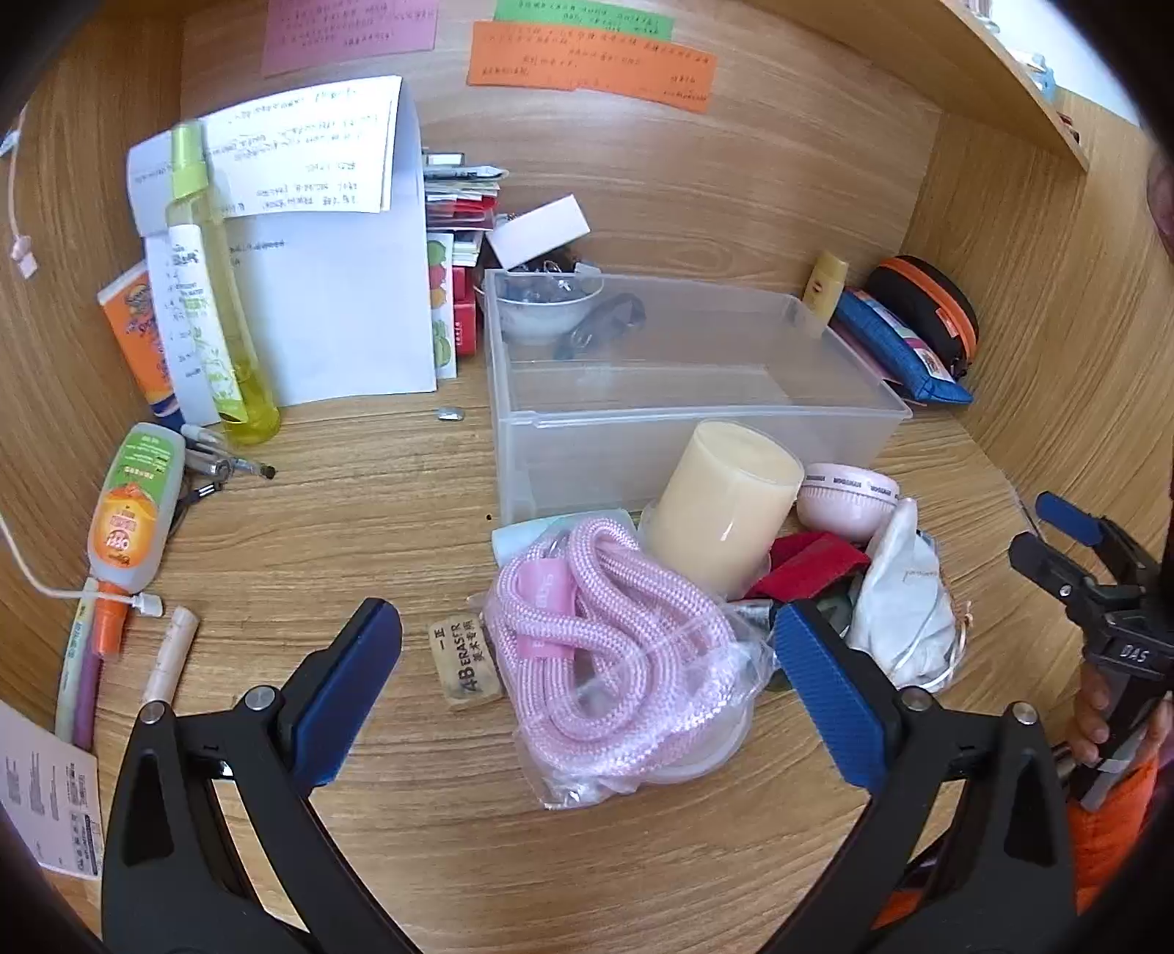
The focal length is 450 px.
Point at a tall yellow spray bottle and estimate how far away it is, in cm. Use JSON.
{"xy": [238, 395], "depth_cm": 21.9}
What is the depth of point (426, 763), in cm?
14.5
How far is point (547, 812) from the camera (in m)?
0.139
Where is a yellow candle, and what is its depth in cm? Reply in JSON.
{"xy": [715, 521], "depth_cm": 17.8}
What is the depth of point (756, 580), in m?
0.192
